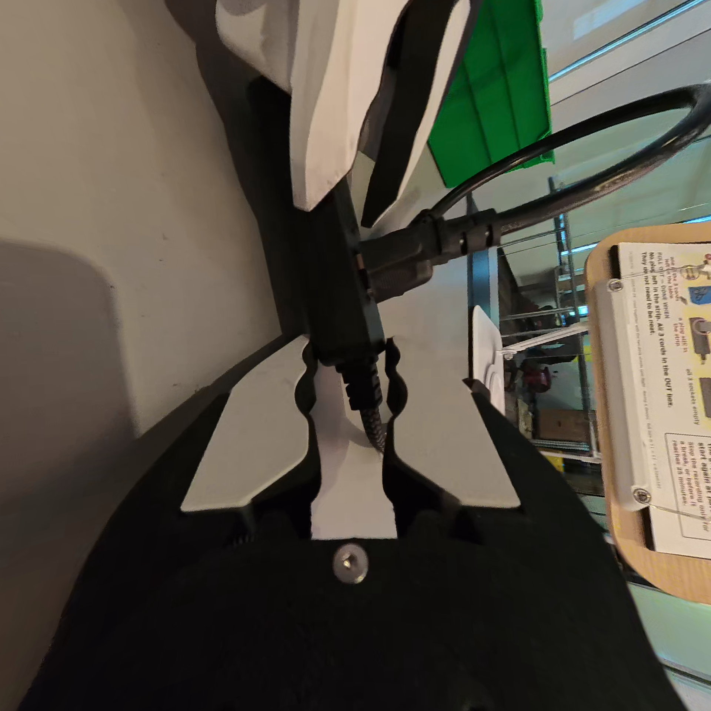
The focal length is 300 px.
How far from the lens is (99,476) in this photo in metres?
0.082

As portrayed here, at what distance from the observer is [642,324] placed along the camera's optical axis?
28.8cm

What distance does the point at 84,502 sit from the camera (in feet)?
0.260

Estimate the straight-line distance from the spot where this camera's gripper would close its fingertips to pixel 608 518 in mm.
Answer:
305

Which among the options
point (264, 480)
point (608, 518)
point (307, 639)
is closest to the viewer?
point (307, 639)

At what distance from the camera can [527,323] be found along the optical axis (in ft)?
15.611

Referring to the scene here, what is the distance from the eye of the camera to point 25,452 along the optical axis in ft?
0.235

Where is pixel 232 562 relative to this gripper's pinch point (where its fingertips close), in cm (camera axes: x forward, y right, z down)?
(-9.5, -2.0, 4.1)

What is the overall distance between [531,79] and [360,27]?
245 millimetres

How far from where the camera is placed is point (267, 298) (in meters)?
0.132

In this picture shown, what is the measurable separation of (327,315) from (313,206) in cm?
4.0

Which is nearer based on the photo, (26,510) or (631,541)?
(26,510)

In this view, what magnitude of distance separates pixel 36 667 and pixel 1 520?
1.43 inches

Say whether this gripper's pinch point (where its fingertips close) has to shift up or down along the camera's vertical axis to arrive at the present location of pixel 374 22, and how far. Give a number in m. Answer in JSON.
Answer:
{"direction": "up", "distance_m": 0.085}

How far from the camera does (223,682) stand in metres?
0.039

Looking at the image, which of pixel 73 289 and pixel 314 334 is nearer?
pixel 73 289

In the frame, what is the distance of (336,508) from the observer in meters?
0.156

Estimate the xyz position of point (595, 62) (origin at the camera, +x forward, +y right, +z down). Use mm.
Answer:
(2324, 1871, -2284)

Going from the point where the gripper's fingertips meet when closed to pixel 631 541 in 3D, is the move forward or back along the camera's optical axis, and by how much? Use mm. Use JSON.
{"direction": "forward", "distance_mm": 112}

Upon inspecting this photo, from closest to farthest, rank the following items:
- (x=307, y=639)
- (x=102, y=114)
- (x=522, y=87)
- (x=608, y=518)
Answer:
(x=307, y=639) < (x=102, y=114) < (x=522, y=87) < (x=608, y=518)

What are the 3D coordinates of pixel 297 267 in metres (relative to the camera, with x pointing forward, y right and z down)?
(0.120, -0.023, -0.035)

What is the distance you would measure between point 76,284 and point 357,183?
0.167m

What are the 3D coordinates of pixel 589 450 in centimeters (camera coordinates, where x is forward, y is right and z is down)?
(321.8, 252.6, 102.1)

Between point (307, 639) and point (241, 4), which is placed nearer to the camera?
point (307, 639)

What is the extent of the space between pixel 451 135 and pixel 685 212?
5.646 metres

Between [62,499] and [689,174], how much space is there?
5.340m

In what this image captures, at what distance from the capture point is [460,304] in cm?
35.5
